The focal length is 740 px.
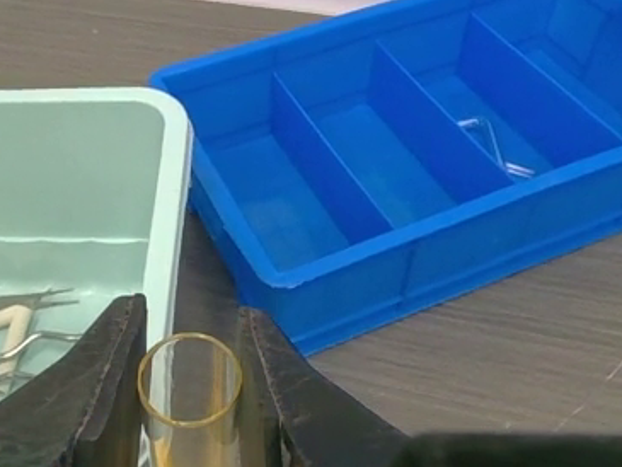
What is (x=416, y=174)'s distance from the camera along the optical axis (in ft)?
1.770

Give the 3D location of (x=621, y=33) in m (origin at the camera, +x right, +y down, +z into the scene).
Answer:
(0.218, -0.143, 0.560)

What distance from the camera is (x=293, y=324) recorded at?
0.412 metres

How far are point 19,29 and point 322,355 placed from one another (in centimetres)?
43.8

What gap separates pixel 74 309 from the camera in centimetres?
44.8

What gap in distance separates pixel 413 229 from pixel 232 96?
0.608 feet

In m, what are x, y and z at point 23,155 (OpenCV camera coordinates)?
(-0.159, -0.043, 0.388)

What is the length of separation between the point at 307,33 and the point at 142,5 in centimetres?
24.8

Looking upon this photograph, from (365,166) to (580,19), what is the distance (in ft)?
0.661

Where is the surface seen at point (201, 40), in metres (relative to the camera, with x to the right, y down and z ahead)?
(-0.099, -0.173, 0.653)

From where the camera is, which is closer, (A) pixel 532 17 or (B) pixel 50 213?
(B) pixel 50 213

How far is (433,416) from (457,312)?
2.93 inches

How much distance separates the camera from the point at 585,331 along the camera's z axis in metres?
0.463

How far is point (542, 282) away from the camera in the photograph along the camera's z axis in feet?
1.595

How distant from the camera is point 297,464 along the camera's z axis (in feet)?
0.233

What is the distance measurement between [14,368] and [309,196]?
0.752 ft

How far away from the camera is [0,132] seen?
1.232 feet

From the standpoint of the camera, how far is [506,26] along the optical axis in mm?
596

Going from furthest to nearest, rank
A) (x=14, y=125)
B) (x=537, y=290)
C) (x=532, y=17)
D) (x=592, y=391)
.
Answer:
(x=532, y=17) → (x=537, y=290) → (x=592, y=391) → (x=14, y=125)

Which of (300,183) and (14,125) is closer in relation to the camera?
(14,125)

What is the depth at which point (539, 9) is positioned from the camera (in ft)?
1.967

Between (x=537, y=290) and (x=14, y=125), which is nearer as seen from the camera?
(x=14, y=125)

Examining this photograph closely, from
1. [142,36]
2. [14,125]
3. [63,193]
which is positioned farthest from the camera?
[142,36]
